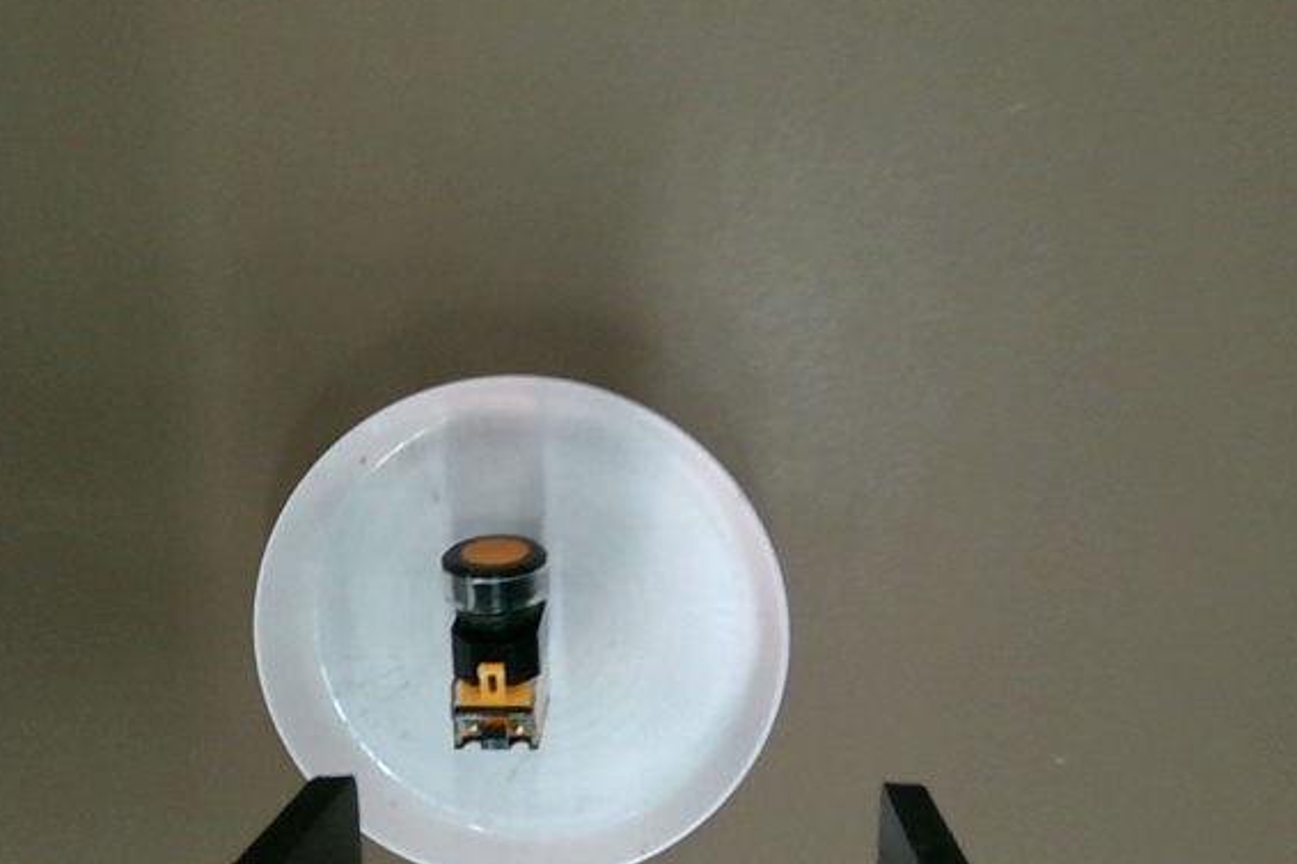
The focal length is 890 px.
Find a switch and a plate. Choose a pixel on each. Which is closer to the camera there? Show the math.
Switch: at (493, 615), depth ≈ 28.5 cm
Plate: at (661, 615), depth ≈ 32.1 cm
Depths: 28.5 < 32.1
Answer: switch
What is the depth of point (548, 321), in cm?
30.8
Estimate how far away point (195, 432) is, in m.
0.311
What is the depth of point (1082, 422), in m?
0.319
